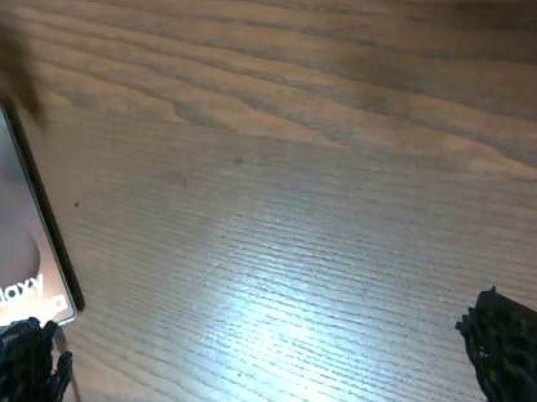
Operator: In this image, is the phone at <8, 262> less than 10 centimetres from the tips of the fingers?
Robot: no
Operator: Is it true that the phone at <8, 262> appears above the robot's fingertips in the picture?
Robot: yes
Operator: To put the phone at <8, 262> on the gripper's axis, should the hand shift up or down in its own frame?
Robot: down
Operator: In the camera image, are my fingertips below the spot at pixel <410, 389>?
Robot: no
